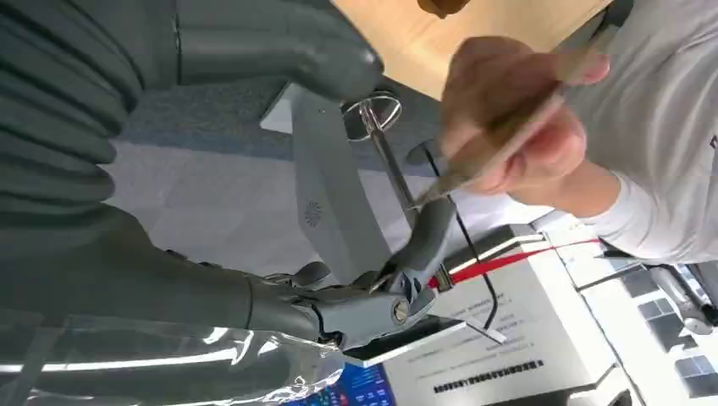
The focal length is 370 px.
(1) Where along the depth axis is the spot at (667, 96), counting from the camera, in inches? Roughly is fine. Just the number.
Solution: 24
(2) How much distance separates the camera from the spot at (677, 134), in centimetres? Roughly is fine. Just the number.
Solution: 59
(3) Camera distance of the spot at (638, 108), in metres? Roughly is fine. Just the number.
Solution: 0.63
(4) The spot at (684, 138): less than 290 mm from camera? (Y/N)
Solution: N
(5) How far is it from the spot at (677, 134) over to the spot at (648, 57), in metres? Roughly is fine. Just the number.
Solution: 0.15
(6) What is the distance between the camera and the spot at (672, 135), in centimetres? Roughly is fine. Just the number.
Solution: 60
